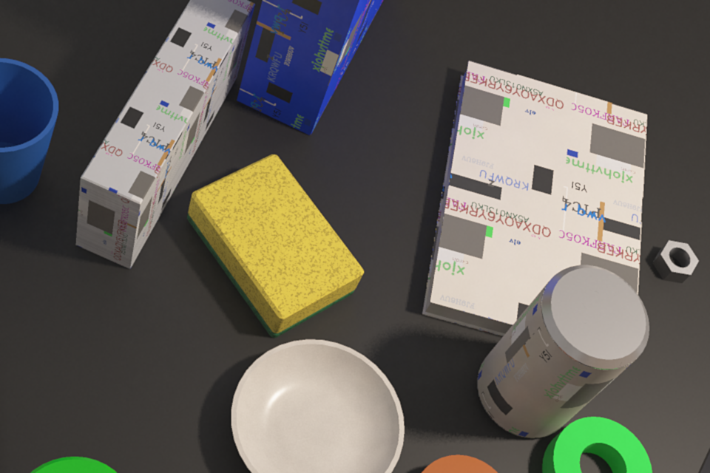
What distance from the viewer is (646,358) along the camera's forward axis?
0.806 meters

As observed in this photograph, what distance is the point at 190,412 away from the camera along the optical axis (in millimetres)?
709

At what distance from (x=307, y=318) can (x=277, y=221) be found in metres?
0.066

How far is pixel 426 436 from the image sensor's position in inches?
29.07

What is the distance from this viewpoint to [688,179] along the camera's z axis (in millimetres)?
895

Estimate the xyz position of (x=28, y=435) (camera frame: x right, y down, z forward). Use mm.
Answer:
(-190, 116, 679)

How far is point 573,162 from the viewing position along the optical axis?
0.852 m

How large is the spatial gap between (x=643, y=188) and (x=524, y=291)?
0.139 m

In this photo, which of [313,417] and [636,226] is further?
[636,226]

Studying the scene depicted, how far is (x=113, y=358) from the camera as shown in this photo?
0.715m

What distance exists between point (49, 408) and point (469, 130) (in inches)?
13.87

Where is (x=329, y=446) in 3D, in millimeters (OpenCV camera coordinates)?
(-16, 128, 715)

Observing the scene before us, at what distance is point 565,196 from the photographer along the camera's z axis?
2.737 feet

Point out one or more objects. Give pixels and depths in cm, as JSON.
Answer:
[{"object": "bowl", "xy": [316, 412], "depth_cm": 72.4}, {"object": "sponge", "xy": [274, 244], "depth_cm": 74.4}]

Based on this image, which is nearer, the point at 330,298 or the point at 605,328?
the point at 605,328

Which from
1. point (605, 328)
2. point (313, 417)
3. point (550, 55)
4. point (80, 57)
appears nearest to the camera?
point (605, 328)

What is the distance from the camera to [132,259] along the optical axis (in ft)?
2.411

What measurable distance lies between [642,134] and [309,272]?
0.300m
